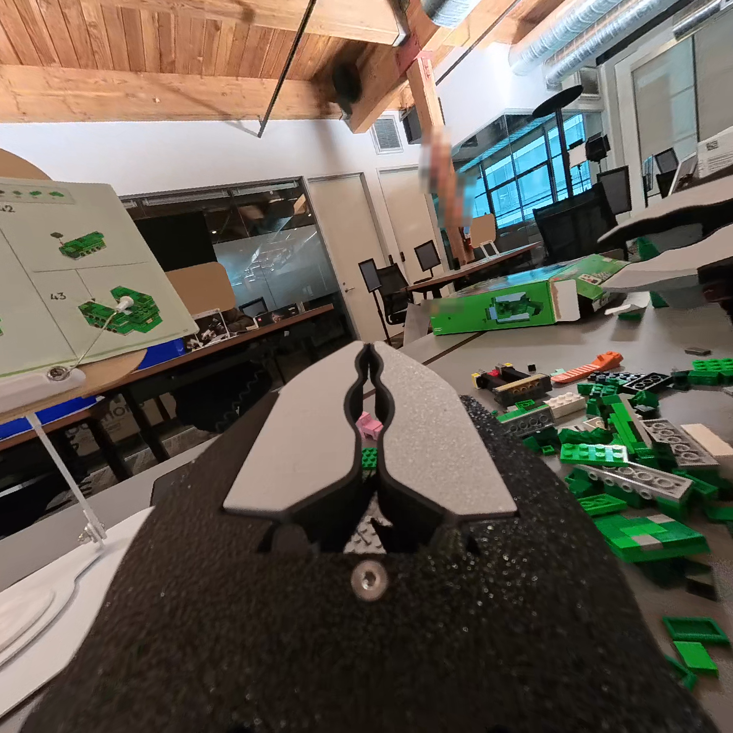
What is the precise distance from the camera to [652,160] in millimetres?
3495

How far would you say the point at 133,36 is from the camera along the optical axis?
2620 millimetres

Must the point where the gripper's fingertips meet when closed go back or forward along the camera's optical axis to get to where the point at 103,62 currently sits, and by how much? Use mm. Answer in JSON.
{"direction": "forward", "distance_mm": 2612}

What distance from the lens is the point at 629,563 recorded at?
143 mm

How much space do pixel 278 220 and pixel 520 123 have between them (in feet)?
13.107

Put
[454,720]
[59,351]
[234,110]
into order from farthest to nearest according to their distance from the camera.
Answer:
[234,110], [59,351], [454,720]

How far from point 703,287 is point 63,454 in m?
2.234

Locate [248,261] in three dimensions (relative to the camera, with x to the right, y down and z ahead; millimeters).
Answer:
(-1427, -1269, 3725)

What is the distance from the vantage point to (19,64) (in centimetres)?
254.7

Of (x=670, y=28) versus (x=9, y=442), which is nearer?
(x=9, y=442)

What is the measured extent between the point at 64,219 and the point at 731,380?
1.905 ft

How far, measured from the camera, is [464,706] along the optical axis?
0.125 feet

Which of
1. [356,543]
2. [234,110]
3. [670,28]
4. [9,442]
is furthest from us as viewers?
[670,28]

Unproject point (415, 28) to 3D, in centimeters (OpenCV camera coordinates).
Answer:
(49.5, -338.0, 307.8)

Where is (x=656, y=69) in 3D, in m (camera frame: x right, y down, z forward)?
(4.507, -4.607, 4.774)

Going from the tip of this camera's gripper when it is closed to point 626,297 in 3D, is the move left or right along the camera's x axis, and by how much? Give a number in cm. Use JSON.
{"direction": "right", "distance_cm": 44.9}

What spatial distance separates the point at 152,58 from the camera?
2870 millimetres

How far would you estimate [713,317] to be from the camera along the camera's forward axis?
356 millimetres

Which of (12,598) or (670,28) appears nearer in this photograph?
(12,598)

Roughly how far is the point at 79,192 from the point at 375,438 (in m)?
0.381

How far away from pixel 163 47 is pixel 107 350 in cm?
417.9

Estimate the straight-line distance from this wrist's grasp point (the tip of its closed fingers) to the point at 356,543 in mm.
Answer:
133

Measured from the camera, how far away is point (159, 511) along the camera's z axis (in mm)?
63

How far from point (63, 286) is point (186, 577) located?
32.7 centimetres

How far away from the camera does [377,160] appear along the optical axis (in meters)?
4.555

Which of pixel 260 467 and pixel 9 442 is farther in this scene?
pixel 9 442

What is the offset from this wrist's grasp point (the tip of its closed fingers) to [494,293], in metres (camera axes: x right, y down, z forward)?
(0.237, -0.126, 0.424)
